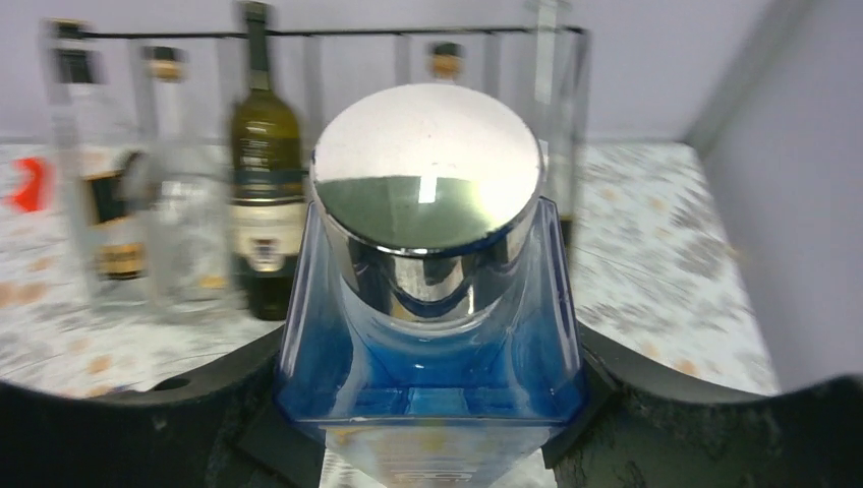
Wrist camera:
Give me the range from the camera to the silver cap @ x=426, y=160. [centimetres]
7.3 cm

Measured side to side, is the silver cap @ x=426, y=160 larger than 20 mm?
Yep

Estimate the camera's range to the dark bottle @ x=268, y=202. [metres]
0.399 m

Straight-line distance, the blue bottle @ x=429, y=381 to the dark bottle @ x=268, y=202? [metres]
0.355 m

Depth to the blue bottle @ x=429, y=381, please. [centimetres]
8.5 cm

